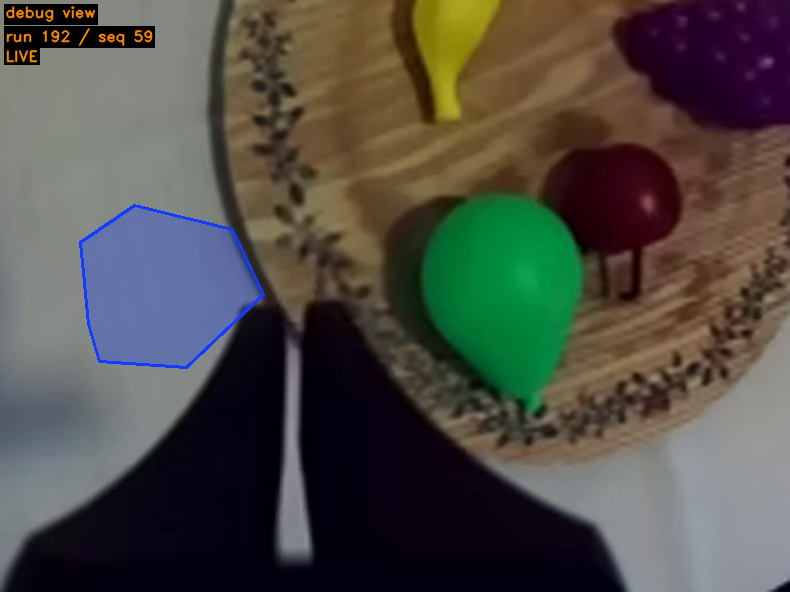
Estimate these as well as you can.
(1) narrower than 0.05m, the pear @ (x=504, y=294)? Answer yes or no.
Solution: No
